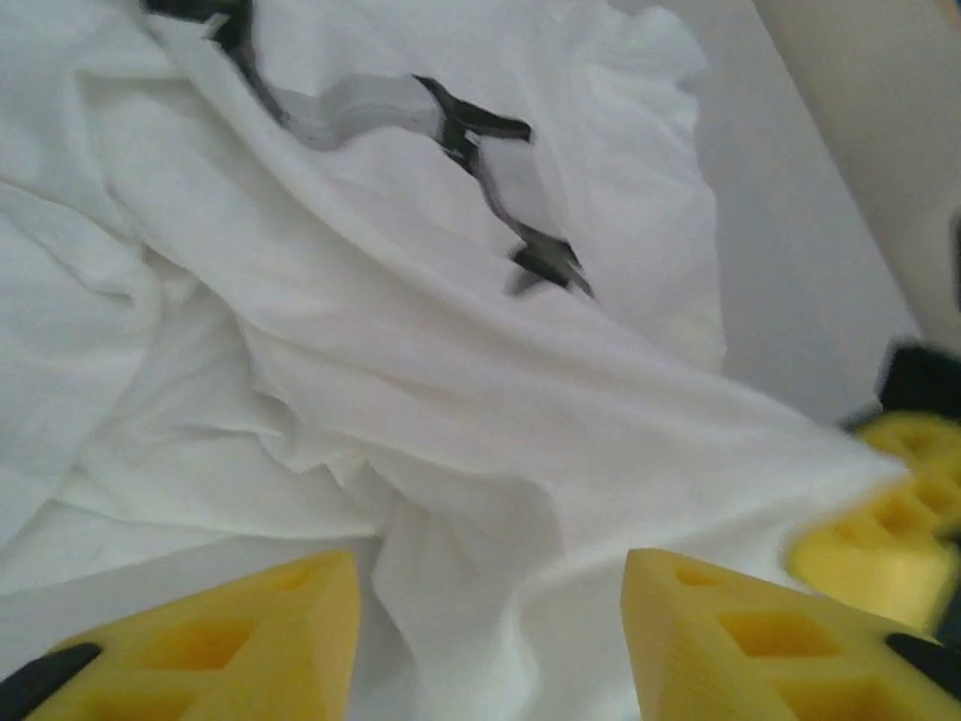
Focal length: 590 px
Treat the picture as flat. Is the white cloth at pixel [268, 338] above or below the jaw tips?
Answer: above
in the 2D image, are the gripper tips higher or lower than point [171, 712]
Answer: higher
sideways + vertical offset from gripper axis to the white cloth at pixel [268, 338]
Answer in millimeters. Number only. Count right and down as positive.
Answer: (-89, 24)
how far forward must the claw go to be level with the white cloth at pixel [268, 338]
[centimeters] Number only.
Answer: 15
